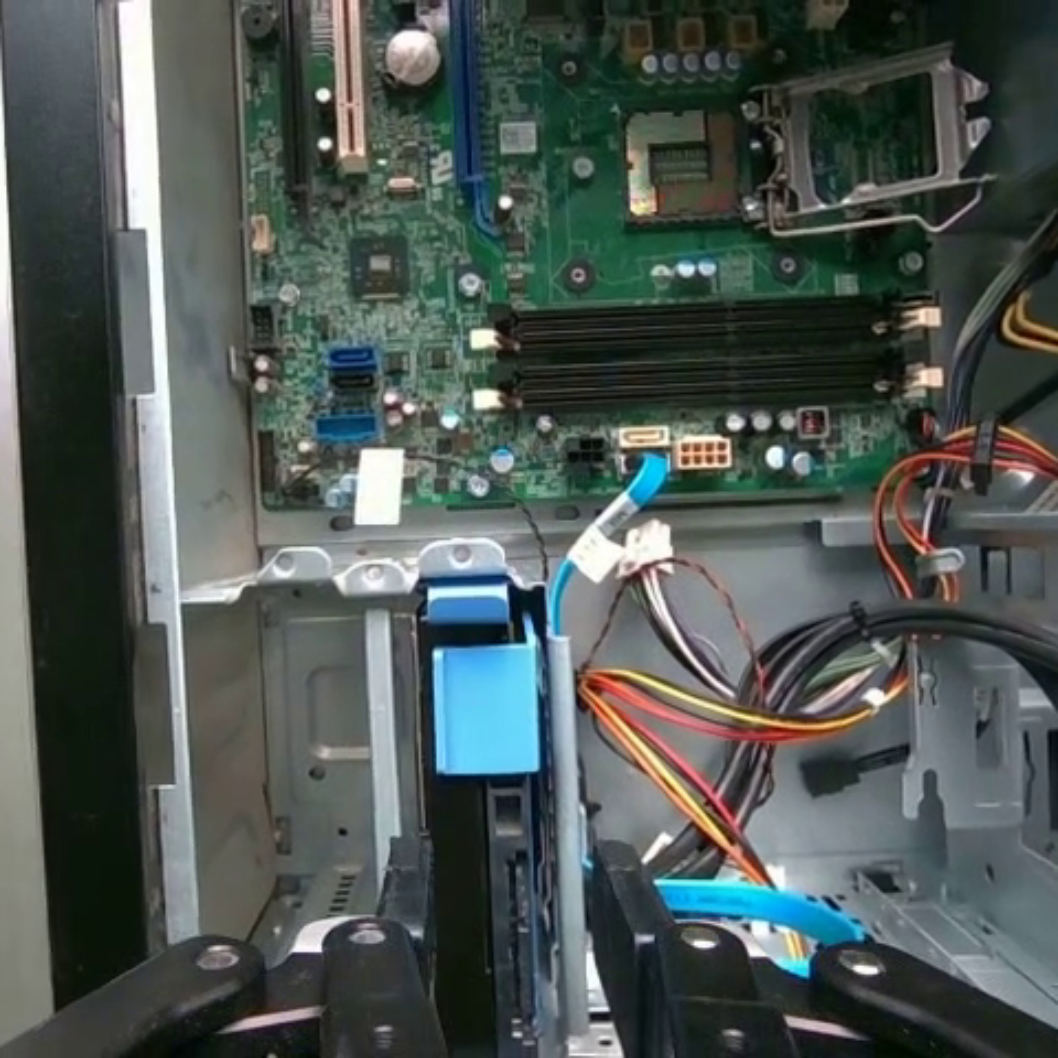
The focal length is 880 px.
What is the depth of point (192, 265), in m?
0.262
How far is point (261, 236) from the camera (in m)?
0.313
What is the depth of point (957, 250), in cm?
31.8
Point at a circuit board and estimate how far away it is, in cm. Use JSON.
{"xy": [598, 197], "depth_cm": 31.2}
